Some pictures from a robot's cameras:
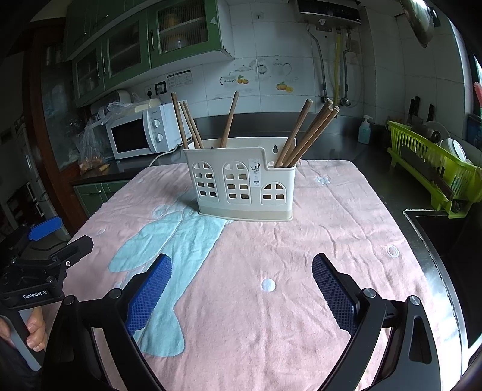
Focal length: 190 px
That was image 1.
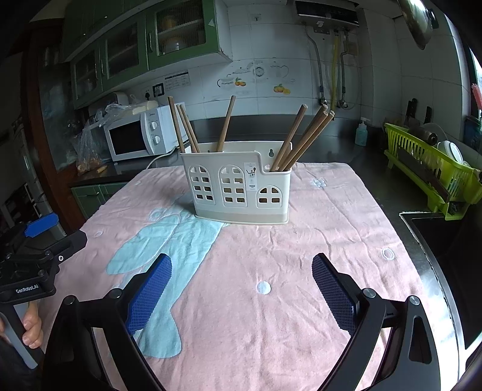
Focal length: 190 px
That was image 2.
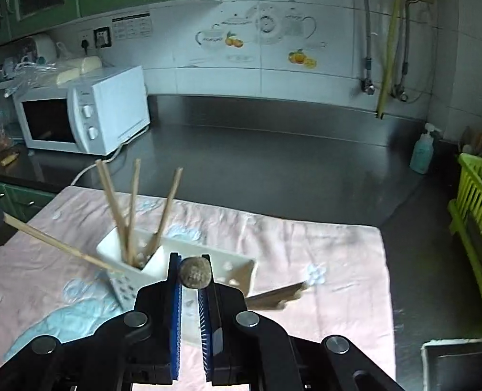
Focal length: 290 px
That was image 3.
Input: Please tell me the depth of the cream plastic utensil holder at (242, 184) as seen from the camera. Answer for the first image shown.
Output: Looks like 315 mm.
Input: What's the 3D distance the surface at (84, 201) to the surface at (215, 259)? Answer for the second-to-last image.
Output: Looks like 1178 mm.
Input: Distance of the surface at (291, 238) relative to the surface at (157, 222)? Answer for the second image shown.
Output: Estimated: 285 mm.
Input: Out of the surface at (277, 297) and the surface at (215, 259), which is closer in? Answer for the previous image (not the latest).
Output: The surface at (277, 297) is closer.
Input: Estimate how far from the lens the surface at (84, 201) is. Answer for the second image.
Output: The depth is 908 mm.
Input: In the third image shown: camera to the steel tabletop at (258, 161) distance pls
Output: The depth is 878 mm.
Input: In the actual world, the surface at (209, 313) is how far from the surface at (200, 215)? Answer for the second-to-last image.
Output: About 214 mm, straight-line.
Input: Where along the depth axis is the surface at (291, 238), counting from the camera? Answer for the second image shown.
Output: It's 308 mm away.
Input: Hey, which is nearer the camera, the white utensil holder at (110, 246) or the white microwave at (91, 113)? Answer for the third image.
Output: The white utensil holder is closest.
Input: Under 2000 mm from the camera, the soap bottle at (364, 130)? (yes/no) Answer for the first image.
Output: yes
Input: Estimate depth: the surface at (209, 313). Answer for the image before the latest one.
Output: It's about 212 mm away.
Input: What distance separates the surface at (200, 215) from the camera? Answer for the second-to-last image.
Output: Roughly 381 mm.
